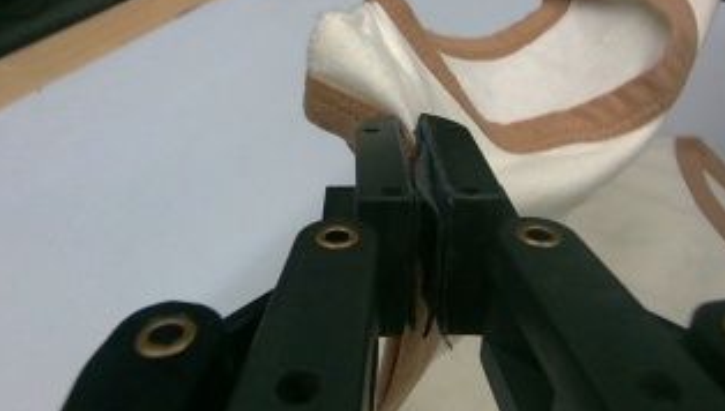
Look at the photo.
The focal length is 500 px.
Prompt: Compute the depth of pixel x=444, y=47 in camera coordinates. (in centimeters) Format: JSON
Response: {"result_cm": 15}

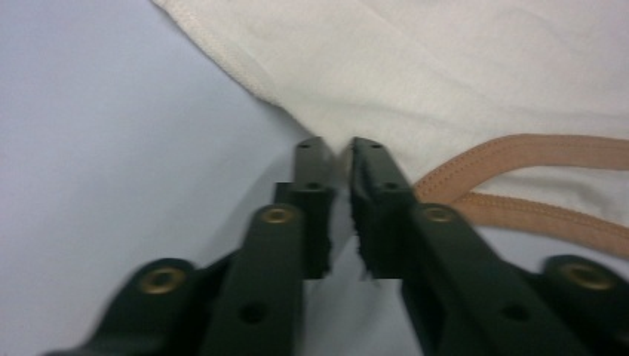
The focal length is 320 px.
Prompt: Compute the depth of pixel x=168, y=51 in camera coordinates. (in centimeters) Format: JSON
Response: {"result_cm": 13}

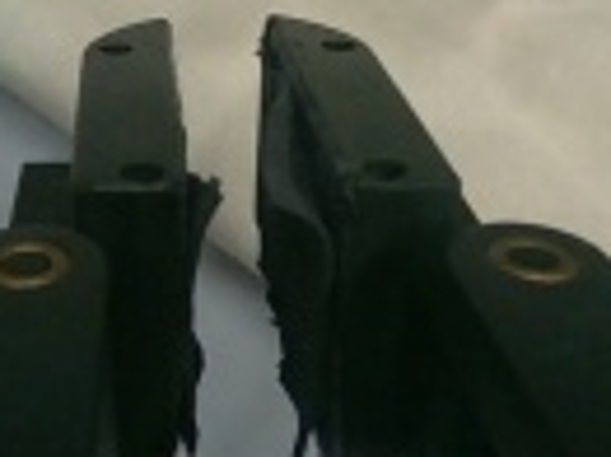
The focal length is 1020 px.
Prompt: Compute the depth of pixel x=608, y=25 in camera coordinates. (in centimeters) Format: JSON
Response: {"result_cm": 15}

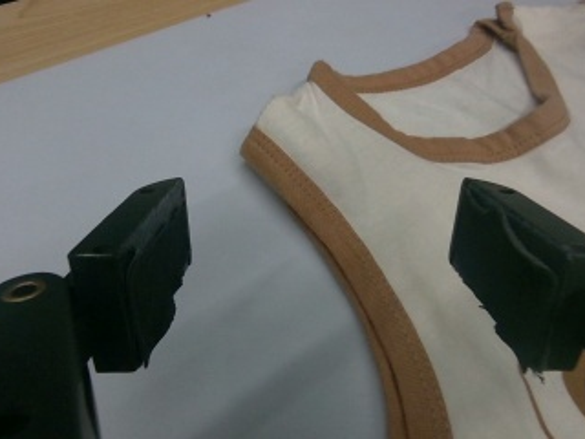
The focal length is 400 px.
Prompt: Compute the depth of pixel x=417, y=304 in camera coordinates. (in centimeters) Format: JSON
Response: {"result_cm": 13}

